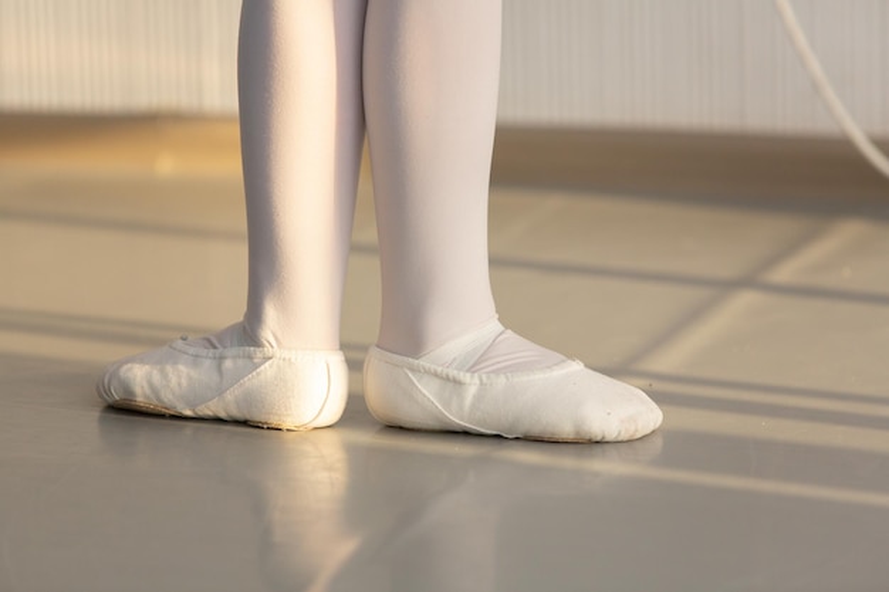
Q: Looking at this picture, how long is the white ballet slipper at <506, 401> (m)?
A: 0.18 m
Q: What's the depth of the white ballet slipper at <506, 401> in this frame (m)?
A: 1.42 m
